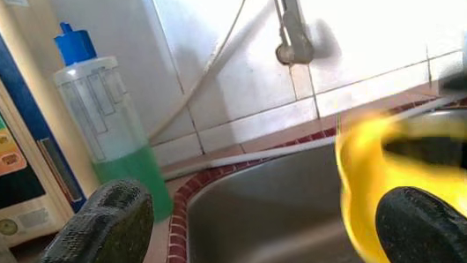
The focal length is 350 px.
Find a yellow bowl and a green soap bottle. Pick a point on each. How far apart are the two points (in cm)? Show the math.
Yellow bowl: pixel (371, 170), depth: about 25.2 cm
Green soap bottle: pixel (91, 86), depth: about 31.7 cm
Difference across the image: about 24.2 cm
Depth difference = 31.7 - 25.2 = 6.5 cm
Straight-line distance = sqrt(difference across the image^2 + depth difference^2) = sqrt(24.2^2 + 6.5^2) = 25.1 cm
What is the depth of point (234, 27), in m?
0.498
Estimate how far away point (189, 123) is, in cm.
53.4
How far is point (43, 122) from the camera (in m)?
0.327
